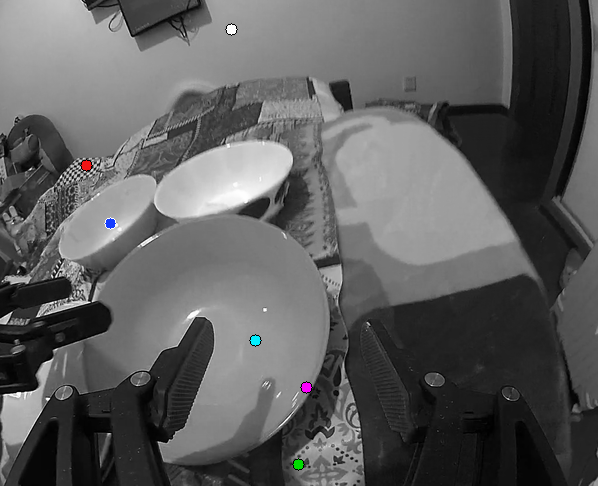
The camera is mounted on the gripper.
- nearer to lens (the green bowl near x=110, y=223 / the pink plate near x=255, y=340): The pink plate.
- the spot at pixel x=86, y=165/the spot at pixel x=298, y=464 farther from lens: The spot at pixel x=86, y=165.
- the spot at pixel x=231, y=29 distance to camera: 43.3 inches.
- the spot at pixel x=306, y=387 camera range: 4.4 inches.
